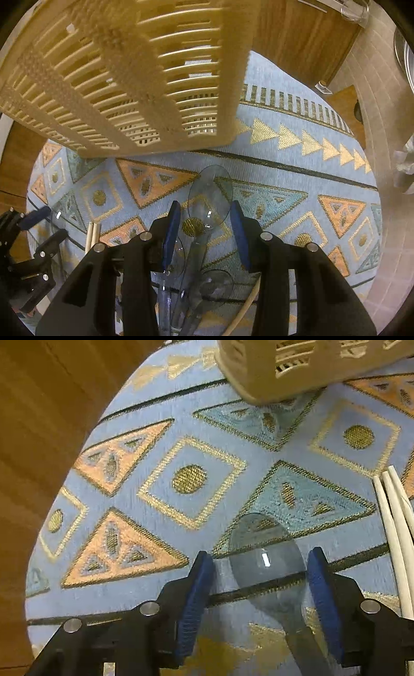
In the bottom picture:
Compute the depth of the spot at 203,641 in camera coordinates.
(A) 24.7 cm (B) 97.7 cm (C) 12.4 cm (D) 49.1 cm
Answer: C
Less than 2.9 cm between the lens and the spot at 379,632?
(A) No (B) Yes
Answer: A
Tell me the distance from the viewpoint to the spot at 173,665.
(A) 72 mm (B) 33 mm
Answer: A
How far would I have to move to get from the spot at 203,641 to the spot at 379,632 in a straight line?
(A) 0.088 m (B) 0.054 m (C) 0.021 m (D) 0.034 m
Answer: A
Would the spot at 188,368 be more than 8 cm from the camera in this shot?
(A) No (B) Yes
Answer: B
